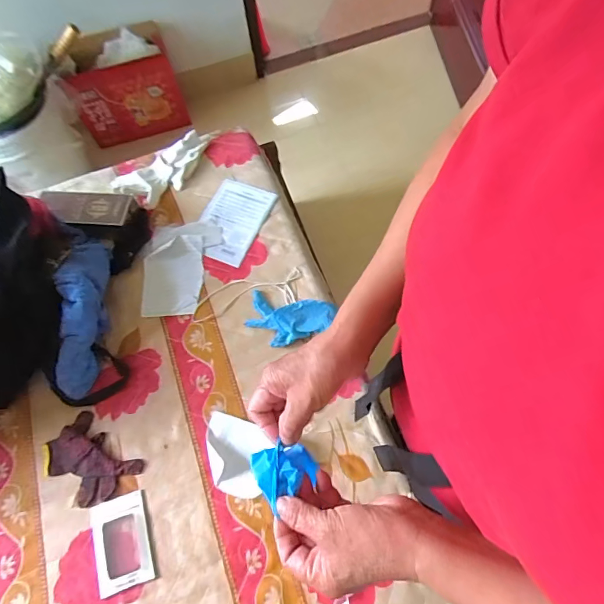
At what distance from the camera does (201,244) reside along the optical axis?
3.056 feet

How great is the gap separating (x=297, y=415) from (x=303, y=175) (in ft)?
4.631

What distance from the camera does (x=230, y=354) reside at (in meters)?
0.823

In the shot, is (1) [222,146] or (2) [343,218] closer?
(1) [222,146]

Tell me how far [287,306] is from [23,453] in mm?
559

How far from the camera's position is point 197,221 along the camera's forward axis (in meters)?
0.951

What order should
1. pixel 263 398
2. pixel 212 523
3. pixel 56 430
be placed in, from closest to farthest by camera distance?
pixel 263 398, pixel 212 523, pixel 56 430

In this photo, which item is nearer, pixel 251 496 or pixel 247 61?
pixel 251 496

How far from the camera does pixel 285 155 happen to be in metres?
1.607

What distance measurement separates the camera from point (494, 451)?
7.55 inches

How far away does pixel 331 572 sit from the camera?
29.7cm

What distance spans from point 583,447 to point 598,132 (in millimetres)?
112

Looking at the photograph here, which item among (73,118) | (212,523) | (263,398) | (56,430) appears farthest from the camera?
(73,118)

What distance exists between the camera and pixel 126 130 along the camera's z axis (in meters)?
1.672

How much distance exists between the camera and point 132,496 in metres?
0.727

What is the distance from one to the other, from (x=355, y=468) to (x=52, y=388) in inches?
23.26

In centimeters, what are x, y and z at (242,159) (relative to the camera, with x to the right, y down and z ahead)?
(-14.9, -35.7, 103.6)

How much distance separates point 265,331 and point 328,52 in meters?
1.611

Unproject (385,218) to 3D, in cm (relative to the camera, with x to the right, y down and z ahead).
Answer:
(34.1, -34.1, 168.7)

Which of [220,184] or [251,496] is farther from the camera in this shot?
[220,184]

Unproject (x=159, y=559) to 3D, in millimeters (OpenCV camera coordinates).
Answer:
(-236, 427, 685)

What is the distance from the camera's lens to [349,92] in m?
1.768

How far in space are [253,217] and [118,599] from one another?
0.756 meters
